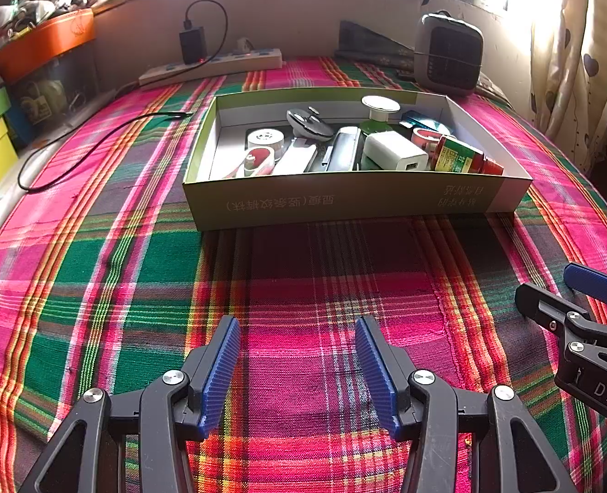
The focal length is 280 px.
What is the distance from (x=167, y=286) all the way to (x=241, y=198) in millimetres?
62

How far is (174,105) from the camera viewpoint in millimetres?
312

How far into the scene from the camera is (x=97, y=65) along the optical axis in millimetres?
402

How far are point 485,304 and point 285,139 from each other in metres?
0.197

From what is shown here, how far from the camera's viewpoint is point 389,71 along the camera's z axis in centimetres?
43.1

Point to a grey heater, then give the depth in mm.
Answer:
(448, 53), 319 mm

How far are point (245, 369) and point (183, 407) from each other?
1.96 inches

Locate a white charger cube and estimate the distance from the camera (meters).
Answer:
(393, 150), 0.188 meters

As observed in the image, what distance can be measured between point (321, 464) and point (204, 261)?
11.9 centimetres

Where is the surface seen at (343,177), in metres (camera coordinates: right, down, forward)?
(0.020, -0.035, 0.142)

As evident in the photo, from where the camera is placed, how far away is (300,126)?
21.0 centimetres

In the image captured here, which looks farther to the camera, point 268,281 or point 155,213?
point 155,213

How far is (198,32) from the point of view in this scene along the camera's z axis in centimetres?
35.8

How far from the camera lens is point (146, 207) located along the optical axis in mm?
182

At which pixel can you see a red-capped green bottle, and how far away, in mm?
(464, 156), 178 mm

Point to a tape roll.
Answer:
(267, 140)

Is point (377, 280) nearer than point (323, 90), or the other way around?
point (377, 280)

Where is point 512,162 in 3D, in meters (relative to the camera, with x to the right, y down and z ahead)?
(0.171, -0.069, 0.178)

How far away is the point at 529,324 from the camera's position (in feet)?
0.405

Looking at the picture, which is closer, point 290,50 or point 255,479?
point 255,479

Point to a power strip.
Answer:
[214,64]

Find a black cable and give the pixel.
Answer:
[84,157]

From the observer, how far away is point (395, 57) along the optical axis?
0.443m
